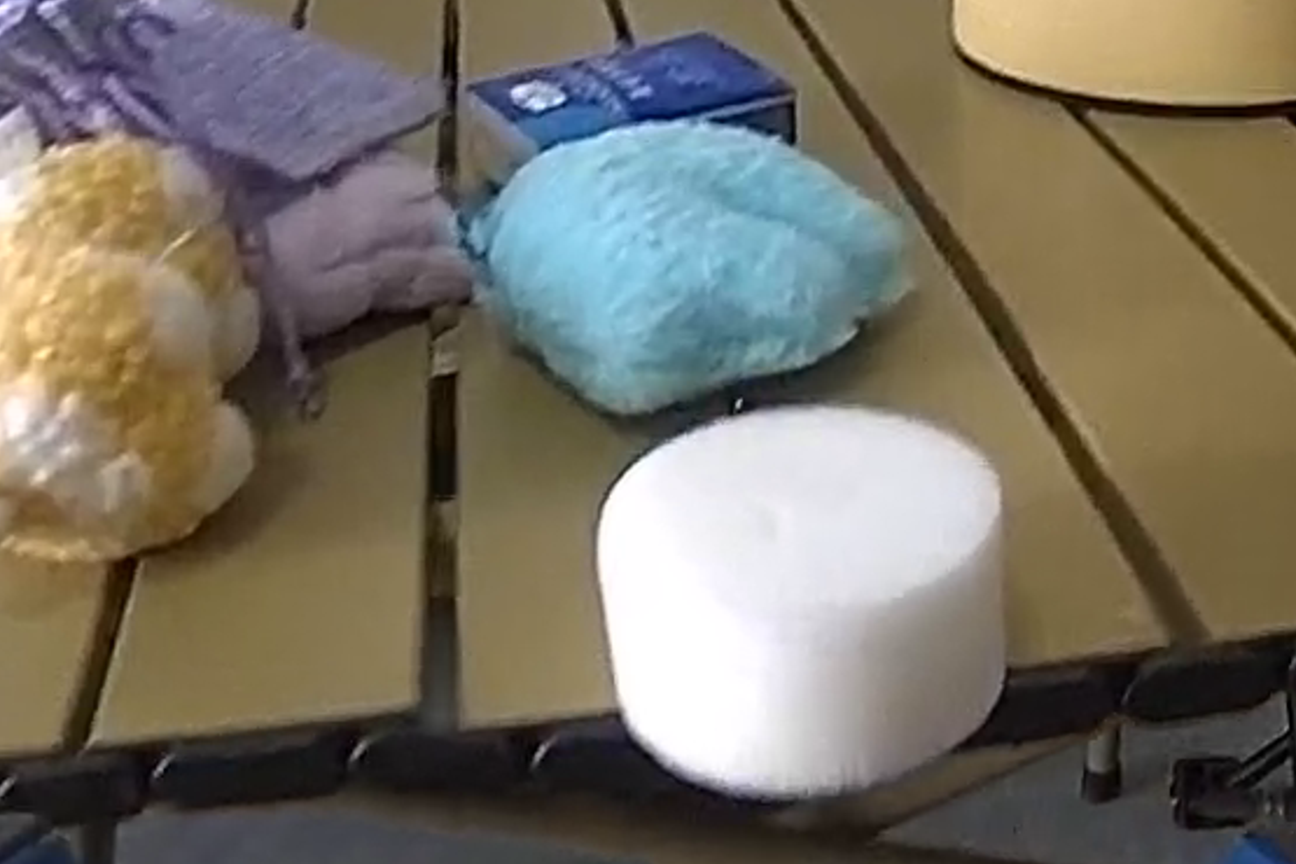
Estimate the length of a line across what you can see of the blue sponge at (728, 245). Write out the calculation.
Physical span: about 8.4 cm
Opposite edges: (497, 312), (878, 203)
Span in the image = sqrt((878 - 497)^2 + (312 - 203)^2) = 396 px
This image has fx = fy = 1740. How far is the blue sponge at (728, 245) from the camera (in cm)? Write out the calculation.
Depth = focal length * physical span / span in the image = 1740 * 8.4 / 396 = 36.9 cm
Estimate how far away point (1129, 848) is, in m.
0.917
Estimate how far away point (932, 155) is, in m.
0.468
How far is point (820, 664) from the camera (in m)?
0.237
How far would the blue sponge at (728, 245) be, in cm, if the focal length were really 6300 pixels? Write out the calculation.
Depth = focal length * physical span / span in the image = 6300 * 8.4 / 396 = 133.6 cm
